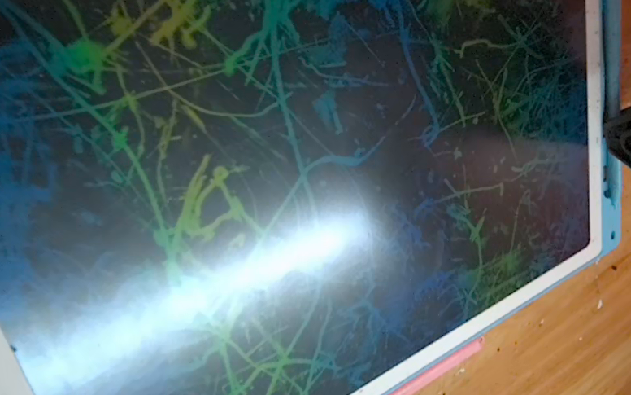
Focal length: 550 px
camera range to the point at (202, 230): 191 mm
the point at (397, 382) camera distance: 248 mm
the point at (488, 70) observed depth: 211 mm
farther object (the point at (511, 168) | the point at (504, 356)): the point at (504, 356)
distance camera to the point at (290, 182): 196 mm
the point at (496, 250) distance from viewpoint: 247 mm
